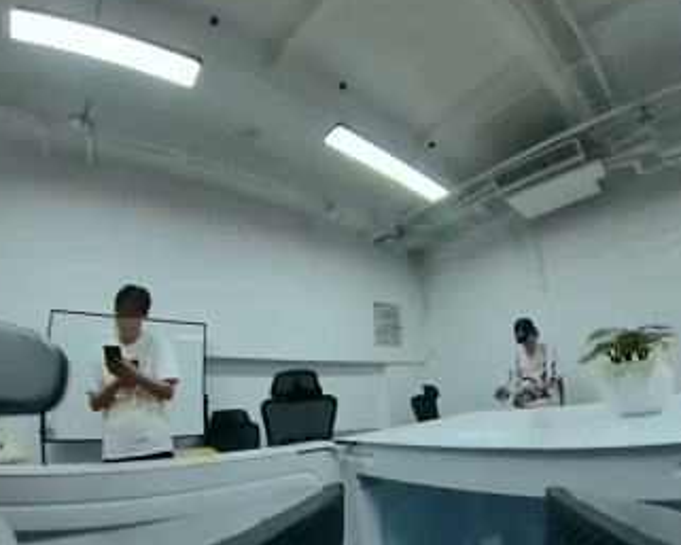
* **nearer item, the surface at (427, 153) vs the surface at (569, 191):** The surface at (569, 191).
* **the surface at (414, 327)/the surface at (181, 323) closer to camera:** The surface at (181, 323).
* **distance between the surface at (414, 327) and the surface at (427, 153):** 2.2 m.
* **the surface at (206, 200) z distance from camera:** 3.3 m.
